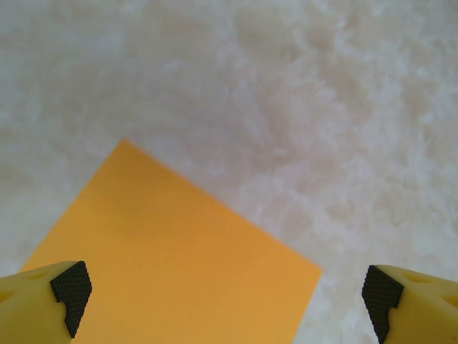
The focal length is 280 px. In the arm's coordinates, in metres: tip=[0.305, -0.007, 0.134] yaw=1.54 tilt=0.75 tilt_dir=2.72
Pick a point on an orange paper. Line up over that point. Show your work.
Orange paper: pixel (183, 272)
Spot straight below the gripper: (169, 256)
Error right in the picture ≈ 0.010 m
Error up in the picture ≈ -0.012 m
Picture right, in the arm's axes = (cos(yaw), sin(yaw)) = (cos(1.54), sin(1.54)) = (0.031, 1.000)
Picture up, in the arm's axes = (-sin(yaw), cos(yaw)) = (-1.000, 0.031)
Move = error right × picture right + error up × picture up = 0.010 × (0.031, 1.000) + (-0.012) × (-1.000, 0.031) = (0.012, 0.010) m
Target = tip + move = (0.305, -0.007) + (0.012, 0.010) = (0.317, 0.003) m
Distance to move = √(0.012² + 0.010²) = 0.016 m
Lined up already (within 0.02 m)? 0.016 < 0.02, so yes
